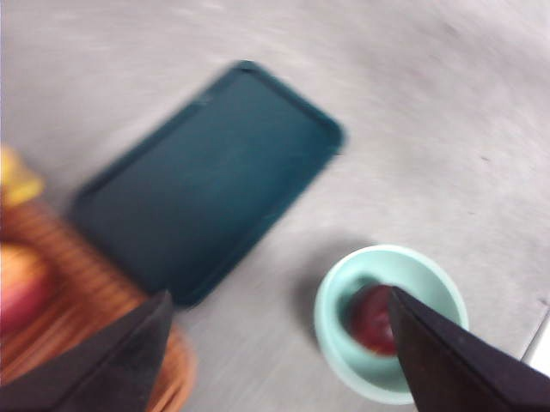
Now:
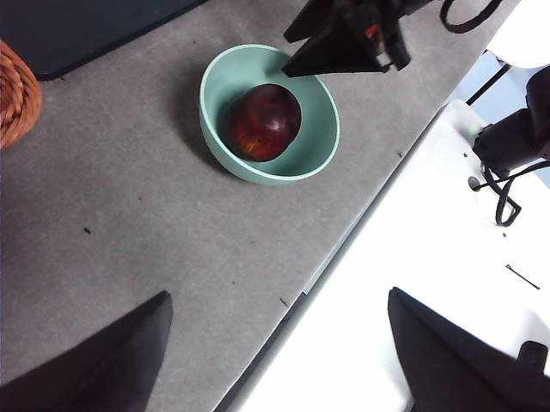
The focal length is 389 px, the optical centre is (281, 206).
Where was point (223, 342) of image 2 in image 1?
out of view
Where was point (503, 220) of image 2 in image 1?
out of view
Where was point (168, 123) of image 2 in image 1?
[291, 325]
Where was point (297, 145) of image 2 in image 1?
hidden
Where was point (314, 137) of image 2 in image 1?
hidden
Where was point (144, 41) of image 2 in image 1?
[263, 246]
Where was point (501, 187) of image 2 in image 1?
out of view
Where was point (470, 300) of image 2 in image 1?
out of view
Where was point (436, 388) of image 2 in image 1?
on the gripper
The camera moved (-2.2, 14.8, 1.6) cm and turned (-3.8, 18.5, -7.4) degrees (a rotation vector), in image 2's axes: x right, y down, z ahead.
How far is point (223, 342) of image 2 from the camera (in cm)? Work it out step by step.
Match in image 1: out of view, so can't triangulate
Depth by eye: about 29.4 cm
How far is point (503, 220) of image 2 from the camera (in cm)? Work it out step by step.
Match in image 1: out of view, so can't triangulate
Depth by eye: about 47.7 cm
